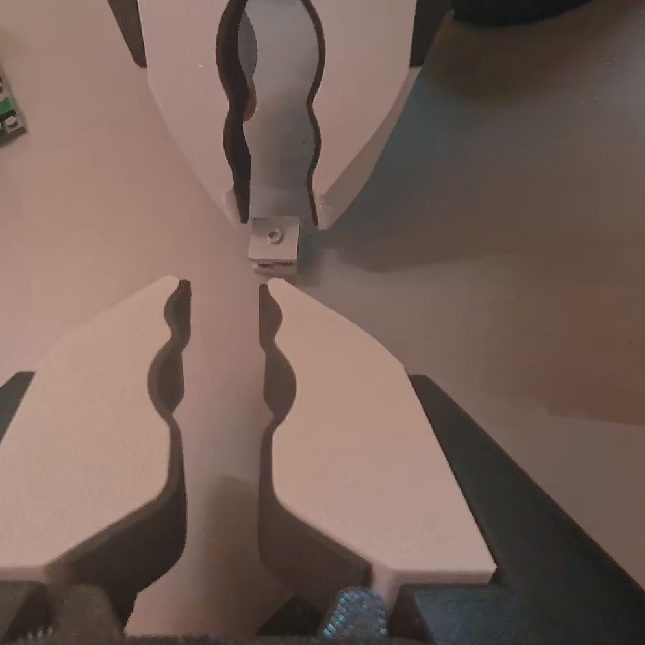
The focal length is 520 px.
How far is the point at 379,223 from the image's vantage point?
196mm

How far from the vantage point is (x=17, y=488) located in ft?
0.214

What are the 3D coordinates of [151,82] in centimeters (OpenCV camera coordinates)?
(-4.9, -6.8, 14.0)

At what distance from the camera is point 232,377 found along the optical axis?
0.174 meters

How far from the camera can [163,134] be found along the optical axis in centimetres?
21.1

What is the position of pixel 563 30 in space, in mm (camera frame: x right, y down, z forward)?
(91, -115, 227)

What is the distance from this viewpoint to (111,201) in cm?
19.9

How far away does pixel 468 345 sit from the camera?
179 millimetres

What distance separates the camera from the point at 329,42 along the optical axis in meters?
0.131

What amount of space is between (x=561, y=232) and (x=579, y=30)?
9.2 centimetres

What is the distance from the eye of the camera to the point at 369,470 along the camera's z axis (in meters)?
0.078

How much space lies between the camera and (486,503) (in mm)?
77

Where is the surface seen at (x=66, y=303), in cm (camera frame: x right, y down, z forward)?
(-9.7, -0.8, 18.2)
